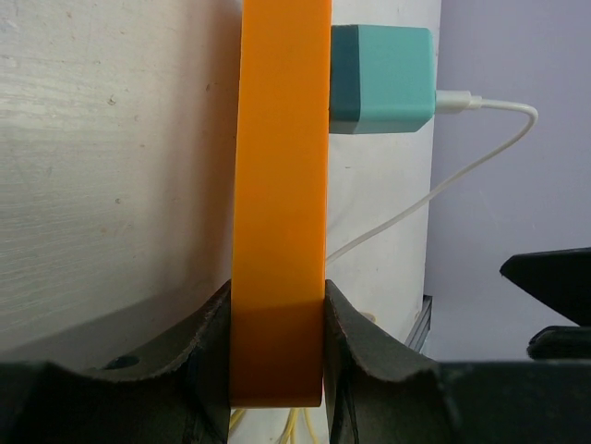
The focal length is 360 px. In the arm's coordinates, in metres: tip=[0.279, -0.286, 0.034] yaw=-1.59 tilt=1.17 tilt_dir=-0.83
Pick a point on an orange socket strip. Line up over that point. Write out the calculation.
Orange socket strip: at (282, 150)
Spot straight below the gripper: (223, 273)
Error right in the picture ≈ -0.017 m (measured in the arm's xy plane; from this camera angle, the point appears right of the landing spot)
Error up in the picture ≈ 0.054 m
Picture right, in the arm's axes = (cos(yaw), sin(yaw)) = (cos(-1.59), sin(-1.59)) = (-0.019, -1.000)
Picture up, in the arm's axes = (-sin(yaw), cos(yaw)) = (1.000, -0.019)
Move = error right × picture right + error up × picture up = -0.017 × (-0.019, -1.000) + 0.054 × (1.000, -0.019) = (0.054, 0.016) m
New position = tip + move = (0.279, -0.286) + (0.054, 0.016) = (0.333, -0.270) m
Length of the move = √(0.054² + 0.016²) = 0.056 m
Lined up before moving (within 0.02 m)? 0.056 ≥ 0.02, so no
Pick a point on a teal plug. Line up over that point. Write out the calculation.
Teal plug: at (382, 65)
Spot straight below the gripper: (223, 273)
Error right in the picture ≈ 0.027 m
Error up in the picture ≈ 0.089 m
Picture right, in the arm's axes = (cos(yaw), sin(yaw)) = (cos(-1.59), sin(-1.59)) = (-0.019, -1.000)
Picture up, in the arm's axes = (-sin(yaw), cos(yaw)) = (1.000, -0.019)
Move = error right × picture right + error up × picture up = 0.027 × (-0.019, -1.000) + 0.089 × (1.000, -0.019) = (0.088, -0.029) m
New position = tip + move = (0.279, -0.286) + (0.088, -0.029) = (0.367, -0.315) m
Length of the move = √(0.088² + (-0.029)²) = 0.093 m
Lined up before moving (within 0.02 m)? 0.093 ≥ 0.02, so no
